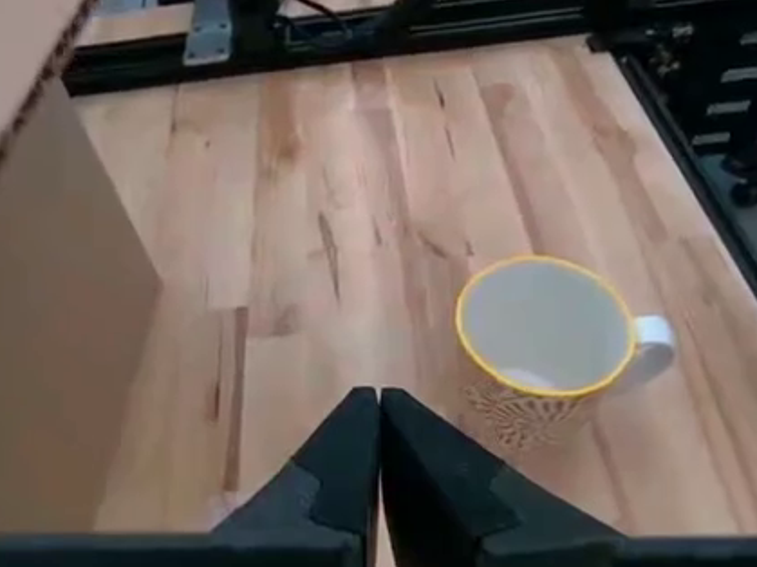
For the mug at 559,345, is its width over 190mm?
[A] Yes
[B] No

B

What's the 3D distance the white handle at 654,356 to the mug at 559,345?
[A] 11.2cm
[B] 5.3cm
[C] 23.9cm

B

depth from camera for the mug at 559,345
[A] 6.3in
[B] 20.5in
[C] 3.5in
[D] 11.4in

D

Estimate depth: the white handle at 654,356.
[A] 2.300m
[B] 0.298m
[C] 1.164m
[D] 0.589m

B

